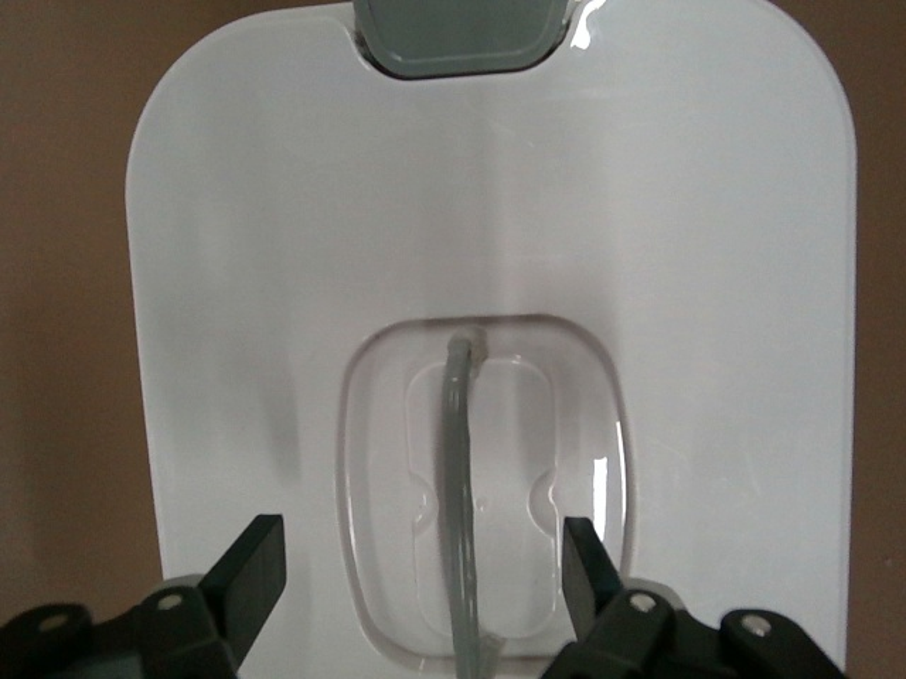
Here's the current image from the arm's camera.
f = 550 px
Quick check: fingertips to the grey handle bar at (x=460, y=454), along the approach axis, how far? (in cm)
Roughly 1.9 centimeters.
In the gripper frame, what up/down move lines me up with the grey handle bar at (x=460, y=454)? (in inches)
It's 1.0 inches up in the gripper's frame.
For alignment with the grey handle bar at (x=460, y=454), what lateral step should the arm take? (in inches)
Just about 0.4 inches to the right.
